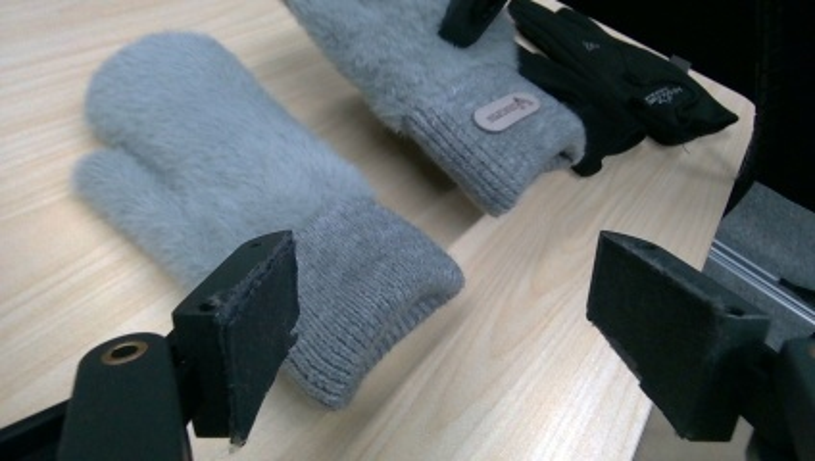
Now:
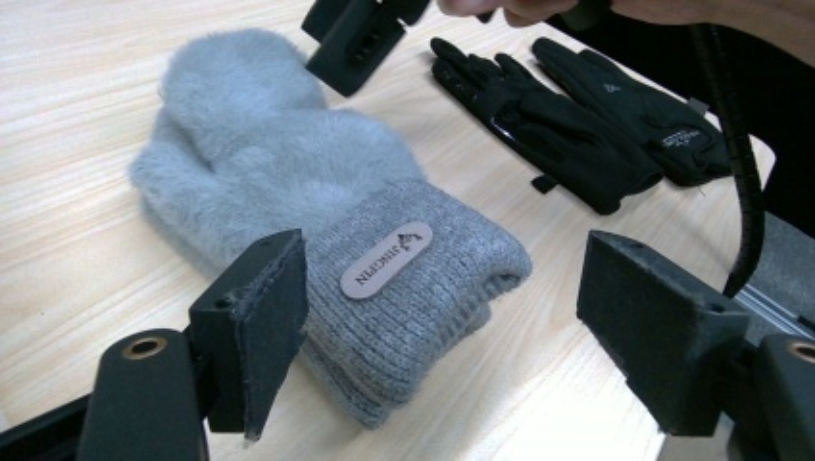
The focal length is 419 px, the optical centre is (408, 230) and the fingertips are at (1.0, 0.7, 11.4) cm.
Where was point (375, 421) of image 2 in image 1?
[337, 401]
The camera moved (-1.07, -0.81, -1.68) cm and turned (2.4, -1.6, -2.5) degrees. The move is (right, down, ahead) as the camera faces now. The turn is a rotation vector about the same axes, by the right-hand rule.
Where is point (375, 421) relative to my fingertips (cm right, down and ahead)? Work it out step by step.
Same point in image 1: (337, 401)
Lens distortion: small
Corrected for the turn = (337, 401) rotated by (-2.4, 1.6, 2.5) degrees = (340, 418)
Disparity in x = 340 - 375 = -35 px
Pixels from centre = 340 - 408 = -68 px
Depth = (focal length * move right - pixels from centre * move ahead) / disparity = (419 * (-1.07) - (-68) * (-1.68)) / (-35) = (-448.33 - 114.24) / (-35) = -562.57 / (-35) = 16.1 cm
Right of the camera = (x - centre x) * depth / focal length = (375 - 408) * 16.1 / 419 = -1.3 cm
Down from the camera = (y - centre y) * depth / focal length = (421 - 230) * 16.1 / 419 = 7.3 cm
From the fingertips = (right, down, depth) - fingertips = (-1.3, 7.3, 16.1) - (1.0, 0.7, 11.4) = (-2.3, 6.6, 4.7) cm
Would closing now pinch that exact spot? no
